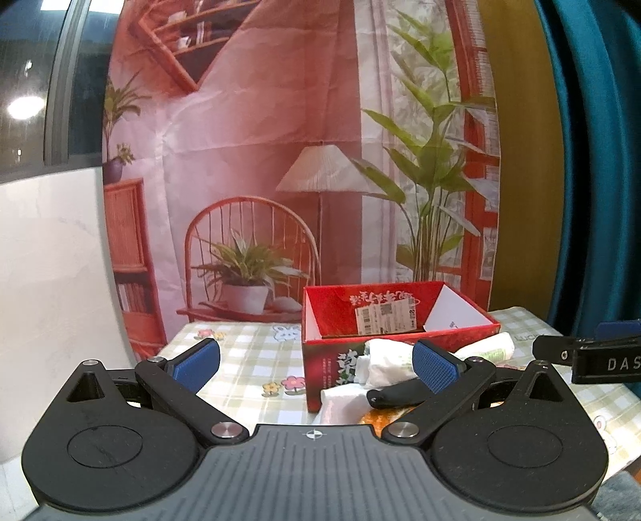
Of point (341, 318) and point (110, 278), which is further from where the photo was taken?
point (110, 278)

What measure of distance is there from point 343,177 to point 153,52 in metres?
0.72

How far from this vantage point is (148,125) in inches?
27.78

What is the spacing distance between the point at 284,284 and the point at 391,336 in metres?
0.47

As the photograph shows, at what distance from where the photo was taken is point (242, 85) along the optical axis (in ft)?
2.16

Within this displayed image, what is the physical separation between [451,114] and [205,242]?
744 millimetres

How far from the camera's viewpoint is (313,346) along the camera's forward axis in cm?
37.7

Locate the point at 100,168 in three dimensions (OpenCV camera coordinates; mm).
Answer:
(-869, -392, 928)

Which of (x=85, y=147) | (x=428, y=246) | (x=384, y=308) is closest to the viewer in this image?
(x=384, y=308)

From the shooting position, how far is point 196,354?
4.30 inches

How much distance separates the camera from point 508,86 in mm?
587

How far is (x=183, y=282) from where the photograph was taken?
83.5cm

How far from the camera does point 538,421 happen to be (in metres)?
0.05

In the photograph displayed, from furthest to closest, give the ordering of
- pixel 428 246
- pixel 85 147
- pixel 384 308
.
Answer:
pixel 85 147 → pixel 428 246 → pixel 384 308

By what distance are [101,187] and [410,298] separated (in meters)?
1.18

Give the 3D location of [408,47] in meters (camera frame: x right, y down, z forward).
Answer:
(0.242, -0.560, 0.582)

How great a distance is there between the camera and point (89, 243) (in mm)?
933

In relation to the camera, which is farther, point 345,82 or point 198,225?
point 198,225

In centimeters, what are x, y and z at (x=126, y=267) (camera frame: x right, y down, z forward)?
(-61.7, 0.6, 83.9)

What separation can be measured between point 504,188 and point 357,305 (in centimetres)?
52.6

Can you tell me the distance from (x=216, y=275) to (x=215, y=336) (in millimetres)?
224

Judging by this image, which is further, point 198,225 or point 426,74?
point 198,225

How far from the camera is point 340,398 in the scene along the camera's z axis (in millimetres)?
308
